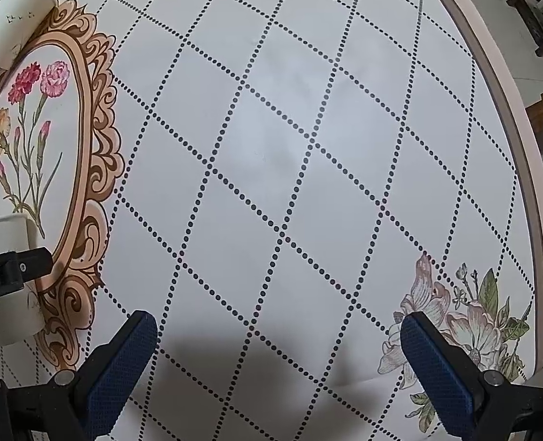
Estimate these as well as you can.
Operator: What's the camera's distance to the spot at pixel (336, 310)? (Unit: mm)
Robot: around 212 millimetres
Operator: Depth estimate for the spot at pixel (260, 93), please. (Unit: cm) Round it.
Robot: around 22 centimetres
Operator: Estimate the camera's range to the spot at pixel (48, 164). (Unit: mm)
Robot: around 217 millimetres
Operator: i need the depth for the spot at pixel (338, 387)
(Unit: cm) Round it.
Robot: around 21 centimetres
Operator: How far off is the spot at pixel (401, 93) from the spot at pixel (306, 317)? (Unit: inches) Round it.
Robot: around 8 inches
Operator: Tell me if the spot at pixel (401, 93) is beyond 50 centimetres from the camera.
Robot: no
